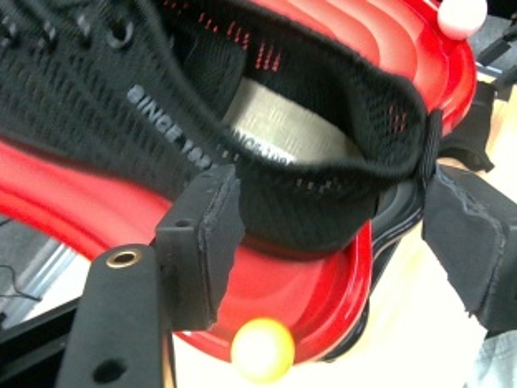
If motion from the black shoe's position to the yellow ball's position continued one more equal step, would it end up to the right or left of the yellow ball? right
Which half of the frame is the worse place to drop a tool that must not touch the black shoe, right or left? left
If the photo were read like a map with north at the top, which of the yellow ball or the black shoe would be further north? the black shoe
